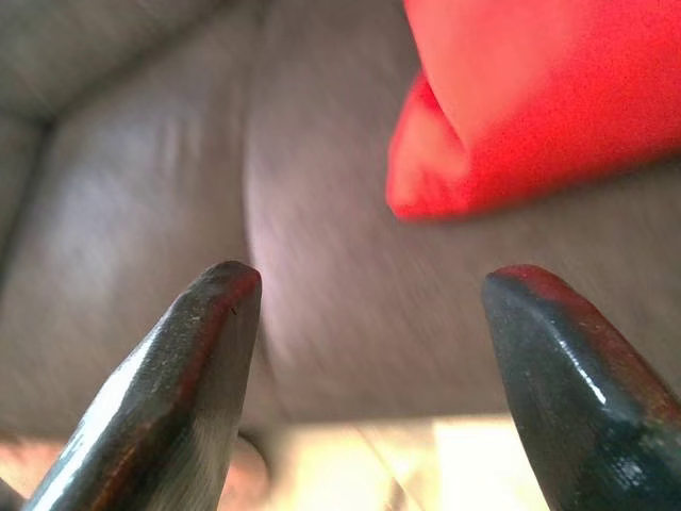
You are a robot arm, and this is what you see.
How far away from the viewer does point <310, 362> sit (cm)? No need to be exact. 32 cm from the camera.
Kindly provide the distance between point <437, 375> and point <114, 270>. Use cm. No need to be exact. About 33 cm apart.
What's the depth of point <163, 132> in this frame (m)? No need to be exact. 0.47 m, roughly.
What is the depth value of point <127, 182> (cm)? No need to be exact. 47 cm from the camera.
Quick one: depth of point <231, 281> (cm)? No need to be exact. Its depth is about 8 cm.
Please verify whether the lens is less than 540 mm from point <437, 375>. yes
